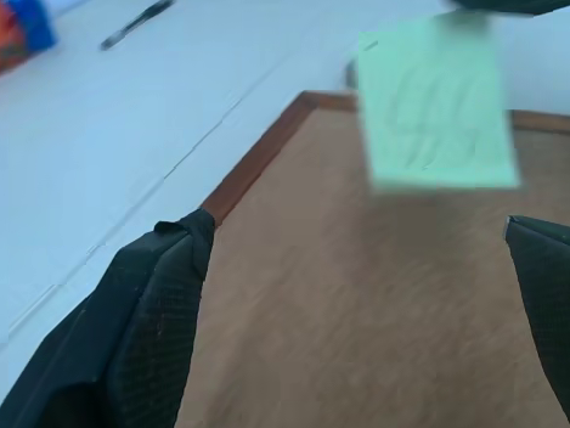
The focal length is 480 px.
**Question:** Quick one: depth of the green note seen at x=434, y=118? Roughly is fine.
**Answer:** Roughly 0.17 metres.

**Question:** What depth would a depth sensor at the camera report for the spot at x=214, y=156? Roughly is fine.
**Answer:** Roughly 0.32 metres.

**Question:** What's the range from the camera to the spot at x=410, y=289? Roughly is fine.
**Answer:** Roughly 0.20 metres.

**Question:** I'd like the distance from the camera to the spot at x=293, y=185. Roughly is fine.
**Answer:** Roughly 0.27 metres.

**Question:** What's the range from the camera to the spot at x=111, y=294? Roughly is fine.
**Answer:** Roughly 0.07 metres.

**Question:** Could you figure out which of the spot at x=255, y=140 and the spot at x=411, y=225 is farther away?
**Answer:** The spot at x=255, y=140.

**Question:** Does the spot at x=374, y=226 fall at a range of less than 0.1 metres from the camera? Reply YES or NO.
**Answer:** NO.

